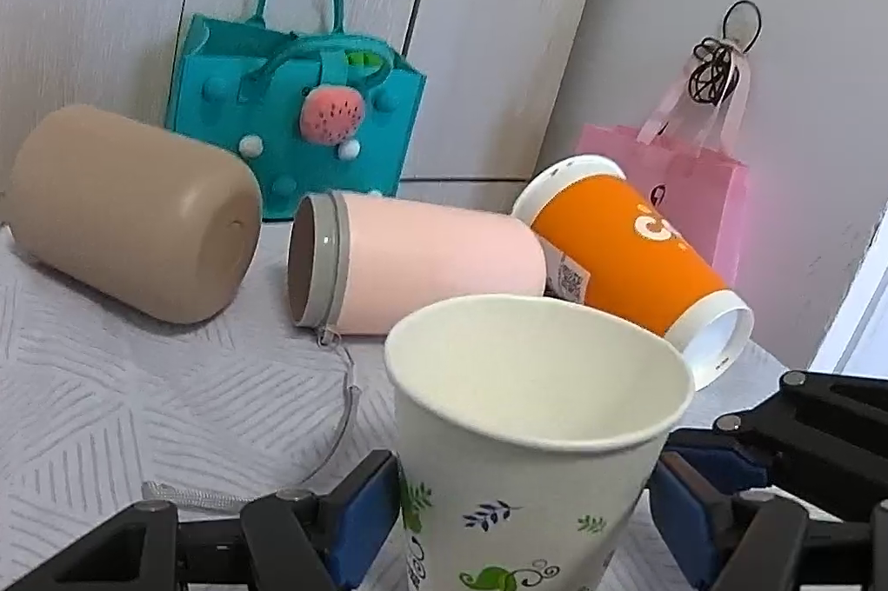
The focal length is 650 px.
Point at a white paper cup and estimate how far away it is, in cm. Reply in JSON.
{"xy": [538, 473], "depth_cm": 11.1}
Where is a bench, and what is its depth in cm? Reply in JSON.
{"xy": [34, 403], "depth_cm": 17.9}
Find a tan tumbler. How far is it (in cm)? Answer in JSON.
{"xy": [138, 212], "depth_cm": 21.4}
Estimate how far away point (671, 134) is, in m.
0.946
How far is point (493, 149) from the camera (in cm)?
115.1
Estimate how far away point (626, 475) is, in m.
0.117
